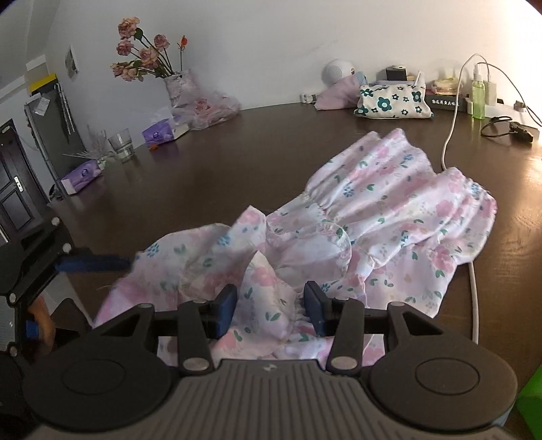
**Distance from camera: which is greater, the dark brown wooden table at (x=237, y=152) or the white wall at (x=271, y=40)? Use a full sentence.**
Comparing the white wall at (x=271, y=40) and the dark brown wooden table at (x=237, y=152), the more distant object is the white wall.

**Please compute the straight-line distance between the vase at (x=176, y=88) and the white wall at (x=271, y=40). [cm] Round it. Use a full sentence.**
The white wall at (x=271, y=40) lies at a distance from the vase at (x=176, y=88) of about 45cm.

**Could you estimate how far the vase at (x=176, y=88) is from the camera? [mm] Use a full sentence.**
The camera sees the vase at (x=176, y=88) at a depth of 877mm.

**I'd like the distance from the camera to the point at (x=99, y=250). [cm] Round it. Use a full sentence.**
Relative to the camera, the point at (x=99, y=250) sits at a depth of 32cm.

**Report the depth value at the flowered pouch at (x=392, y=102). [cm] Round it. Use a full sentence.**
The flowered pouch at (x=392, y=102) appears at a camera distance of 42cm.

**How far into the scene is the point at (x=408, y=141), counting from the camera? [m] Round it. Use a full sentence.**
In camera coordinates, the point at (x=408, y=141) has a depth of 0.35m.

